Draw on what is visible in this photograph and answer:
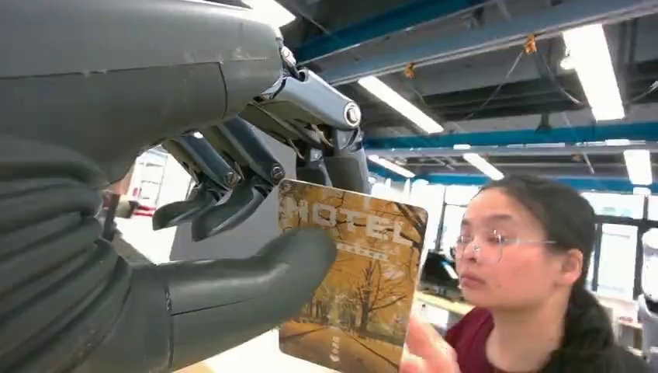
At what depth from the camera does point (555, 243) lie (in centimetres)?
44.6

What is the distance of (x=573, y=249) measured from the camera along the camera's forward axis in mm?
447

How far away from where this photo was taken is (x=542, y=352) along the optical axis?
47.0 cm

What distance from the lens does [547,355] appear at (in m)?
0.47

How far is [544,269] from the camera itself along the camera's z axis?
1.468 feet

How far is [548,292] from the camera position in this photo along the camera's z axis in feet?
1.49

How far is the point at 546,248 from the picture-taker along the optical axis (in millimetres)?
446

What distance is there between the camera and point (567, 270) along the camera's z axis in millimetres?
449
